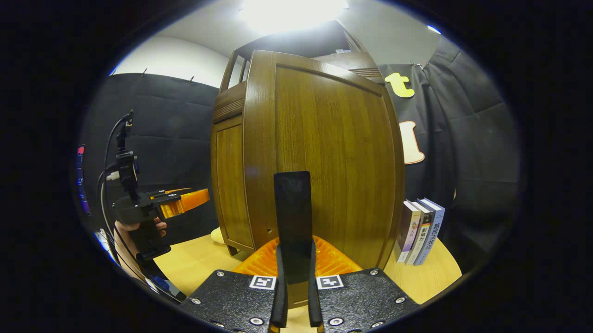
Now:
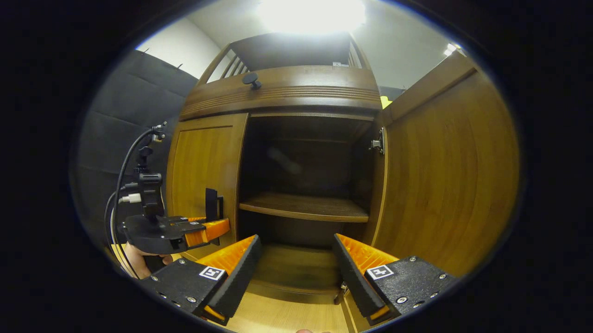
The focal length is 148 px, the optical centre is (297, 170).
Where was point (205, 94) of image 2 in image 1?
[229, 98]
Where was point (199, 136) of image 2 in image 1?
[235, 132]
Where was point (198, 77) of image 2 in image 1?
[217, 85]
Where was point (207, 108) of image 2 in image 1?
[237, 109]
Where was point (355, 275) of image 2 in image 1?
on the gripper
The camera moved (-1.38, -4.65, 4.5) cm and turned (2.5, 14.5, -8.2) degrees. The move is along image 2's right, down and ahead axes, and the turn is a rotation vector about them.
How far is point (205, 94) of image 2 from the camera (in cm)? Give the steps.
Same point in image 1: (229, 98)
Lens distortion: too large to triangulate
Estimated depth ≈ 31.4 cm
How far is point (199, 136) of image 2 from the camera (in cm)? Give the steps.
Same point in image 1: (235, 132)
Lens distortion: too large to triangulate
Estimated depth ≈ 30.0 cm
